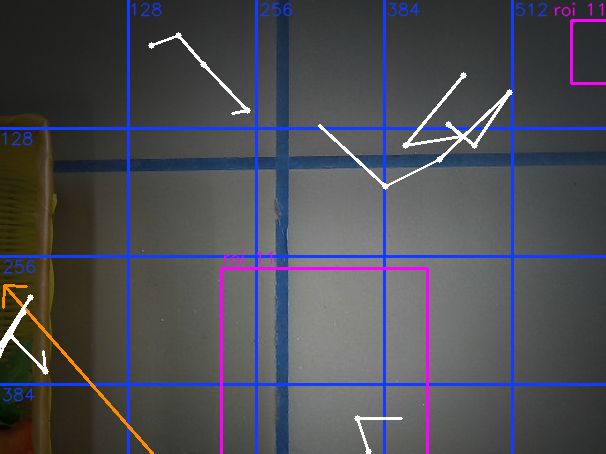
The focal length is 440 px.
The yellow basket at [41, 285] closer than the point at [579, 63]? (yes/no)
yes
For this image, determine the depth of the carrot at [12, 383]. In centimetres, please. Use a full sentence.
The estimated depth of the carrot at [12, 383] from the camera is 32.1 cm.
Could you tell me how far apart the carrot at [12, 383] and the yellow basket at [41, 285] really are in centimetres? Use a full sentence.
The direct distance between the carrot at [12, 383] and the yellow basket at [41, 285] works out to 9.5 cm.
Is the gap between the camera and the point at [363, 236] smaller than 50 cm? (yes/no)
yes
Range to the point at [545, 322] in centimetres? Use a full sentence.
As far as I can tell, the point at [545, 322] is 33.4 cm from the camera.
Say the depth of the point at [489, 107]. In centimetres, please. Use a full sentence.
The z-distance from the camera to the point at [489, 107] is 34.0 cm.
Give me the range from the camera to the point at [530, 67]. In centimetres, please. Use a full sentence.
The point at [530, 67] is at a depth of 33.9 cm.
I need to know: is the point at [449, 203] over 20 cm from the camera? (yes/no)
yes
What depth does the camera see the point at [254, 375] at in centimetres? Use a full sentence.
Looking through the camera, the point at [254, 375] is about 34.5 cm away.
